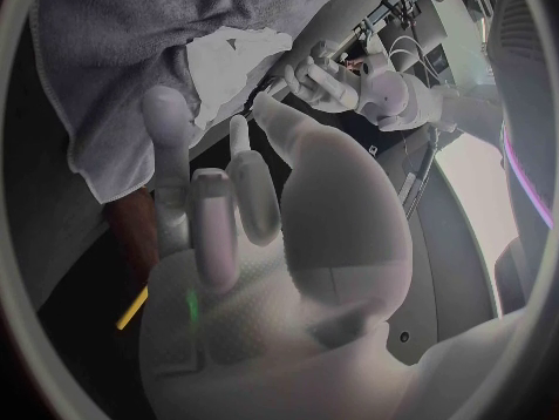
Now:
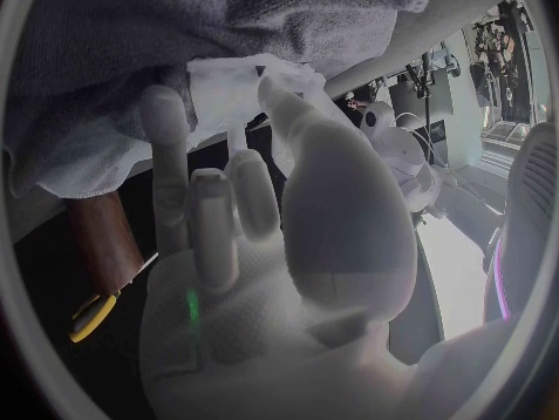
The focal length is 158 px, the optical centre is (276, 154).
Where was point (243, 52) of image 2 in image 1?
[212, 29]
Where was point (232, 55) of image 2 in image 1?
[206, 33]
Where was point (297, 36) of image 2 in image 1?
[242, 8]
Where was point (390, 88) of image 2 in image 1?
[379, 33]
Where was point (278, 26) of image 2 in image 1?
[228, 8]
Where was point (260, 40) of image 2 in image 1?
[219, 19]
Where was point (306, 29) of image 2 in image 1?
[246, 1]
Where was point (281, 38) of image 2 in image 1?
[233, 13]
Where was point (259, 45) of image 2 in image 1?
[219, 21]
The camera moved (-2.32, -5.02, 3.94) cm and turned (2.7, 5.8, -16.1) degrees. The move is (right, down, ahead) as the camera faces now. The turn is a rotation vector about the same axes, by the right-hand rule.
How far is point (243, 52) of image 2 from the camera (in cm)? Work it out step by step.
Match in image 1: (212, 29)
Lens distortion: too large to triangulate
Depth by eye ≈ 6.3 cm
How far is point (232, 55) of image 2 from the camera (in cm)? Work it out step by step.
Match in image 1: (206, 33)
Lens distortion: too large to triangulate
Depth by eye ≈ 6.3 cm
